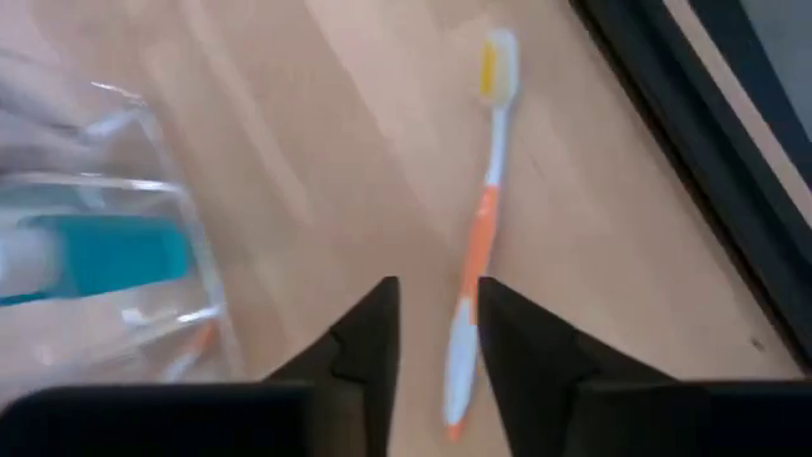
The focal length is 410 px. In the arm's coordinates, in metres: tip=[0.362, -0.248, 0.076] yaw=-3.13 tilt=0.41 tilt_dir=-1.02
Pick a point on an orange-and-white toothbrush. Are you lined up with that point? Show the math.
Orange-and-white toothbrush: pixel (480, 241)
Where the gripper would land: (466, 264)
Error right in the picture ≈ 0.006 m
Error up in the picture ≈ 0.010 m
Picture right, in the arm's axes = (cos(yaw), sin(yaw)) = (cos(-3.13), sin(-3.13)) = (-1.000, -0.012)
Picture up, in the arm's axes = (-sin(yaw), cos(yaw)) = (0.012, -1.000)
Move = error right × picture right + error up × picture up = 0.006 × (-1.000, -0.012) + 0.010 × (0.012, -1.000) = (-0.006, -0.010) m
New position = tip + move = (0.362, -0.248) + (-0.006, -0.010) = (0.356, -0.258) m
Length of the move = √((-0.006)² + (-0.010)²) = 0.012 m
Lined up (within 0.02 m)? 0.012 < 0.02, so yes
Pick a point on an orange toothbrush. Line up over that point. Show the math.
Orange toothbrush: pixel (459, 380)
Where the gripper would land: (466, 264)
Error right in the picture ≈ -0.003 m
Error up in the picture ≈ -0.055 m
Picture right, in the arm's axes = (cos(yaw), sin(yaw)) = (cos(-3.13), sin(-3.13)) = (-1.000, -0.012)
Picture up, in the arm's axes = (-sin(yaw), cos(yaw)) = (0.012, -1.000)
Move = error right × picture right + error up × picture up = -0.003 × (-1.000, -0.012) + (-0.055) × (0.012, -1.000) = (0.002, 0.055) m
New position = tip + move = (0.362, -0.248) + (0.002, 0.055) = (0.364, -0.193) m
Length of the move = √(0.002² + 0.055²) = 0.055 m
Lined up already (within 0.02 m)? 0.055 ≥ 0.02, so no
